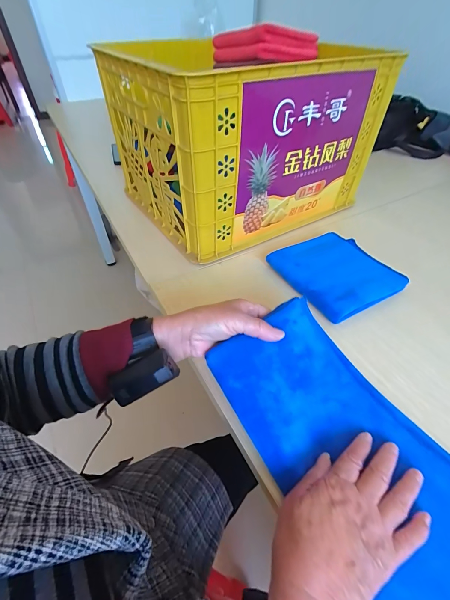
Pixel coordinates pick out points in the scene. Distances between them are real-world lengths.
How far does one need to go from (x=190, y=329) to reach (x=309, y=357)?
0.470ft

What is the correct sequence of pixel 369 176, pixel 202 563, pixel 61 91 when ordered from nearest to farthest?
pixel 202 563 < pixel 369 176 < pixel 61 91

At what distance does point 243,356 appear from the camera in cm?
31.0

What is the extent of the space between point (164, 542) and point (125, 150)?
27.83 inches

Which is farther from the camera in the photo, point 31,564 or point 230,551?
point 230,551

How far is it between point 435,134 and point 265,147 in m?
1.108

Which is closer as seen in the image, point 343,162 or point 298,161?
point 298,161

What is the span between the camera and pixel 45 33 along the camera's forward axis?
4.553 feet

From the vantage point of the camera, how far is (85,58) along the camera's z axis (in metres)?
1.510

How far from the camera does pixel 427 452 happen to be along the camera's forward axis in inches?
12.08

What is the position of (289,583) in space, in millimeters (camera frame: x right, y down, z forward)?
(45, 199, 206)

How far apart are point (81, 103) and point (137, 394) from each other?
245.1 centimetres

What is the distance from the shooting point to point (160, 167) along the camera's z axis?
52.1 cm

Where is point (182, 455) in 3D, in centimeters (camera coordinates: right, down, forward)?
(-7.7, 28.6, 53.8)

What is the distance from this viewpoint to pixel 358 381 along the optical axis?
0.352 m

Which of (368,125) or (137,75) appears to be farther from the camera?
(368,125)

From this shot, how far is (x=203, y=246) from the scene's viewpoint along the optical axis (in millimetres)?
538

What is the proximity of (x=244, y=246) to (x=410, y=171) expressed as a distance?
76.3cm

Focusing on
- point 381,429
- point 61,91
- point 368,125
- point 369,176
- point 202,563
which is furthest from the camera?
point 61,91

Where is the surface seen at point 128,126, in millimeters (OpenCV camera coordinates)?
(-195, -349, 591)

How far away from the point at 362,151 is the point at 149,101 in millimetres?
461

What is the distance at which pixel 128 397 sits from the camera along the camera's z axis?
0.957ft

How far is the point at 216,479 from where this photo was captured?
53.1 centimetres
